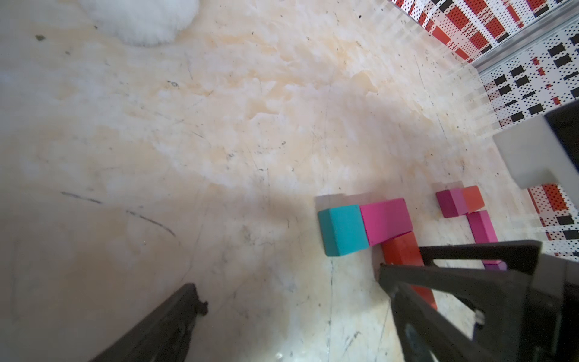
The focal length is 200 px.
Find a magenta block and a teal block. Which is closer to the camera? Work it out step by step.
Magenta block: pixel (384, 216), depth ≈ 16.4 cm
Teal block: pixel (342, 228), depth ≈ 13.8 cm
Compare the depths: 13.8 < 16.4
Closer: teal block
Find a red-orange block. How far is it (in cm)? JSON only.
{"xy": [471, 192], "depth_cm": 26.3}
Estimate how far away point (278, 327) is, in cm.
11.5
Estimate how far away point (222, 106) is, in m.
0.135
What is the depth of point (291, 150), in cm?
15.4
